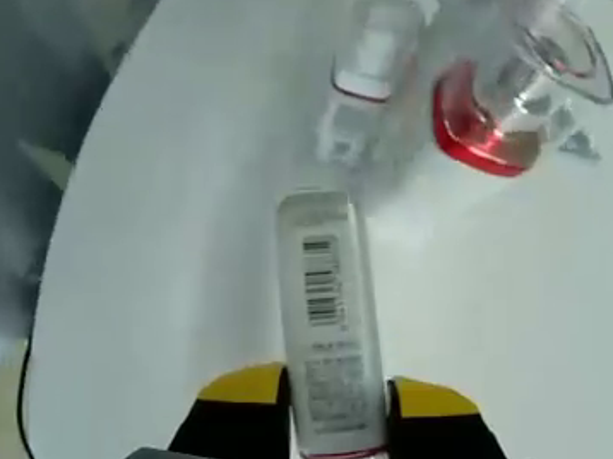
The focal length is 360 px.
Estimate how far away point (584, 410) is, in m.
0.217
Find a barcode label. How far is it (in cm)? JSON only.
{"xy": [326, 309], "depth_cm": 10.0}
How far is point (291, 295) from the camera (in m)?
0.102
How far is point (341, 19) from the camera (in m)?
0.285
